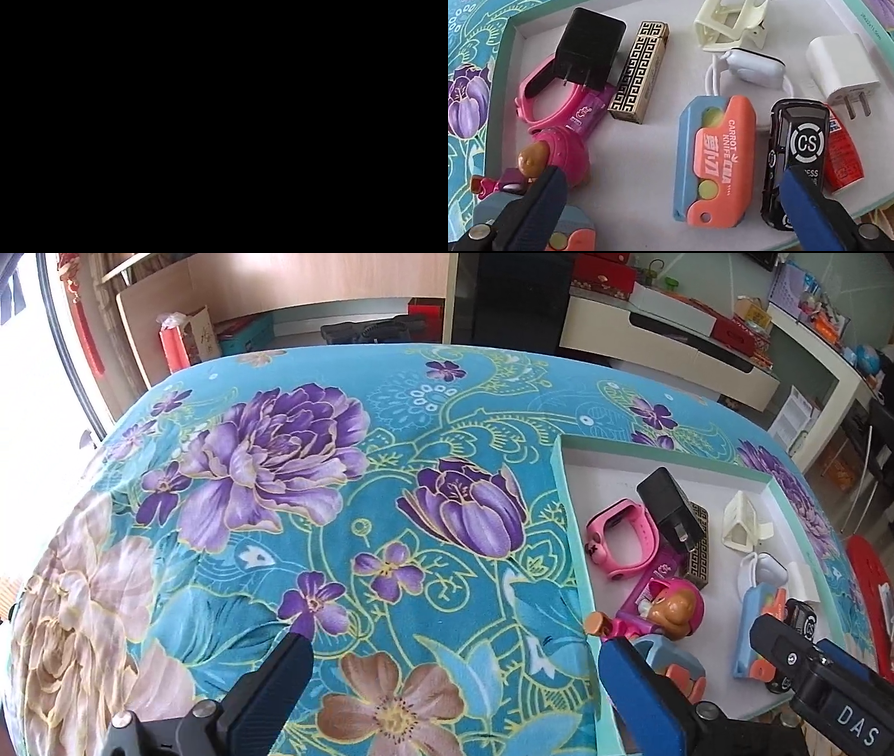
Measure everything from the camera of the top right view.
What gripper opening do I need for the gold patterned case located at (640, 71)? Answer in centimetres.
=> 2.3 cm
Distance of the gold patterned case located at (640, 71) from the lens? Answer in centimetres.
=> 20.6 cm
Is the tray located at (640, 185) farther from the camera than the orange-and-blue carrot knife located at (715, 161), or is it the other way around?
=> The tray
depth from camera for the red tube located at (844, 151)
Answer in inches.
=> 5.9 in
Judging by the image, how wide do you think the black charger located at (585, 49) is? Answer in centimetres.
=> 3.8 cm
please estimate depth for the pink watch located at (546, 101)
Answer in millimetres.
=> 223 mm
